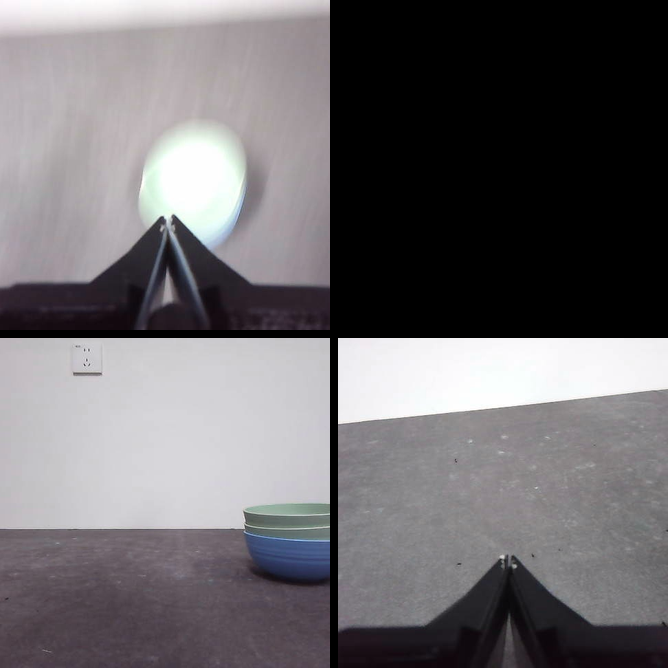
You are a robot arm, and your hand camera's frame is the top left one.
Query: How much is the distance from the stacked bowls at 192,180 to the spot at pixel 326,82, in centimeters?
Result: I'd say 30.3 cm.
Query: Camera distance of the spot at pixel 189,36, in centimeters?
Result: Estimated at 69.6 cm.
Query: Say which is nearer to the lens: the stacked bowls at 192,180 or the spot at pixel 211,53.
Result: Going with the stacked bowls at 192,180.
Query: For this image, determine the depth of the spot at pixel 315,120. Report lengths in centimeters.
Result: Somewhere near 51.0 cm.
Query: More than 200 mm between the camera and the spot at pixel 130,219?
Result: yes
